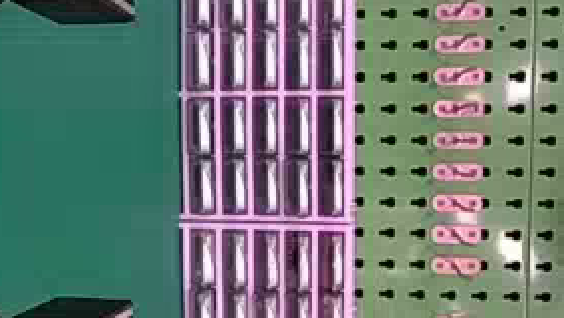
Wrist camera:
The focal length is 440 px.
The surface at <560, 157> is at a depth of 63.0 cm.
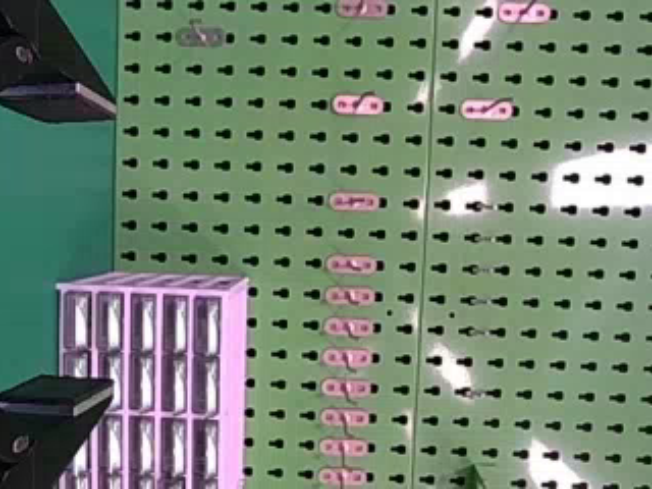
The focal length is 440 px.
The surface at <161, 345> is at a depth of 55.1 cm.
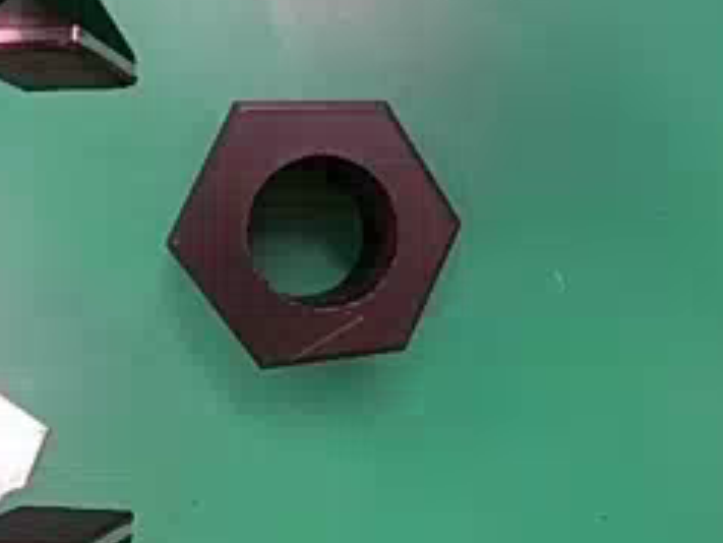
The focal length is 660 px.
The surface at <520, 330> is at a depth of 29.6 cm.
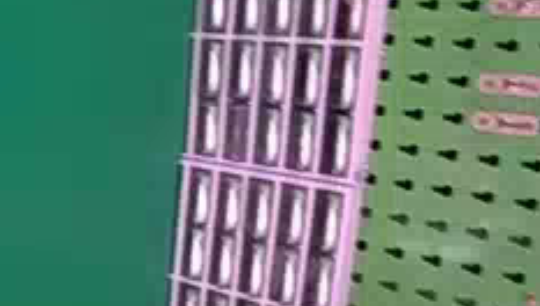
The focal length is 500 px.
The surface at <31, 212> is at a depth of 41.0 cm.
